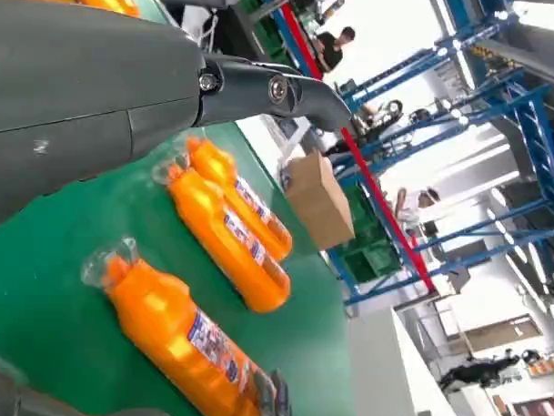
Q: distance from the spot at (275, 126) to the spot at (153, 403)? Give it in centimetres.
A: 99.2 centimetres.
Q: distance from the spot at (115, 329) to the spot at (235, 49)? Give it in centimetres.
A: 89.8 centimetres.
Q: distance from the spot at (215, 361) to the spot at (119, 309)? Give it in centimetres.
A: 11.2 centimetres.
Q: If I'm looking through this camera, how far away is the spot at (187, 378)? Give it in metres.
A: 0.383 metres.
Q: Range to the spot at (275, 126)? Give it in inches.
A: 49.6 inches.
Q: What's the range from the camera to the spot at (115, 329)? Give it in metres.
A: 0.389 metres.
